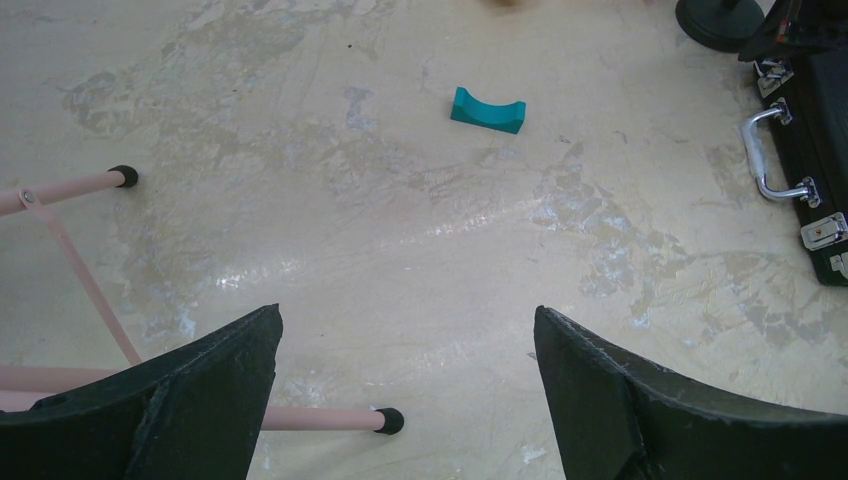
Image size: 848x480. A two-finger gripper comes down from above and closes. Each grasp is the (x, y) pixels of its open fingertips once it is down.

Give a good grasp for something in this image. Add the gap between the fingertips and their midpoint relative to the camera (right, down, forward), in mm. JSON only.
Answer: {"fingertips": [[482, 133], [488, 100]], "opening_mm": 44, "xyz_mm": [59, -137, 461]}

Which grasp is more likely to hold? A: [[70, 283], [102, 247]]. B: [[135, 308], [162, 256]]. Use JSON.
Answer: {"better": "A", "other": "misses"}

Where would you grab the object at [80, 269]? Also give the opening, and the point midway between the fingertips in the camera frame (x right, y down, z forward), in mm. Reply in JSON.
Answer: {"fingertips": [[66, 264], [101, 272]], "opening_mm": 27, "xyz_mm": [-268, 19, 328]}

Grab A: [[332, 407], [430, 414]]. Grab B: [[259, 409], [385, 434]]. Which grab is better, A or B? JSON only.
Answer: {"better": "B", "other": "finger_hits_object"}

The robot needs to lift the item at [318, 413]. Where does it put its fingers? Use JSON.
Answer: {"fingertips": [[312, 449], [320, 390]]}

